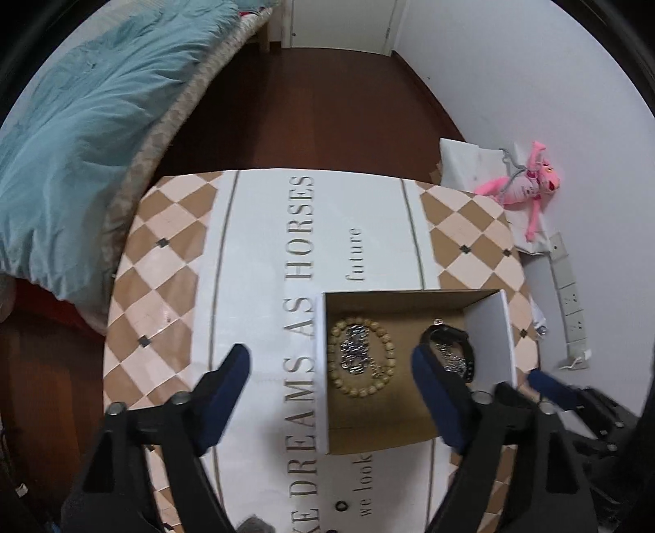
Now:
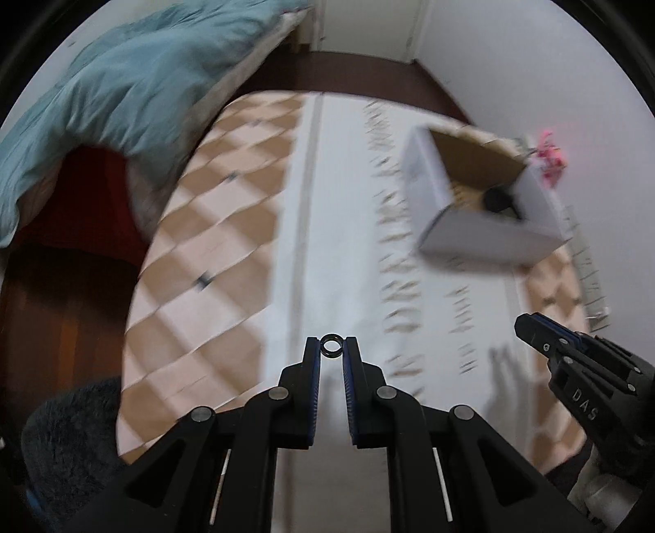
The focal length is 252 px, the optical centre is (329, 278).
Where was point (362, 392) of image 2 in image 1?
on the gripper
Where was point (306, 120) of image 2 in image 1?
[213, 237]
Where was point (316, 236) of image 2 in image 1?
hidden
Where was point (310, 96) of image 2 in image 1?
[225, 182]
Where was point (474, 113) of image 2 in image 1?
[456, 115]
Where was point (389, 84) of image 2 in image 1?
[364, 84]
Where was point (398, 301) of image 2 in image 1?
[299, 475]
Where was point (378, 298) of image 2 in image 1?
[281, 473]
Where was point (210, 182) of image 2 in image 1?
[129, 344]
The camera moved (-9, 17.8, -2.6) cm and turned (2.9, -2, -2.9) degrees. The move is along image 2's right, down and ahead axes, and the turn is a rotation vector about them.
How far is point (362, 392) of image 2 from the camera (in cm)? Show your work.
Match in image 1: it moves with the camera, so can't triangulate
Estimated depth ≈ 7.5 cm
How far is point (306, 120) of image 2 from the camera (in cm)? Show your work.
Match in image 1: (213, 237)
Lens distortion: too large to triangulate
Estimated depth ≈ 29.8 cm
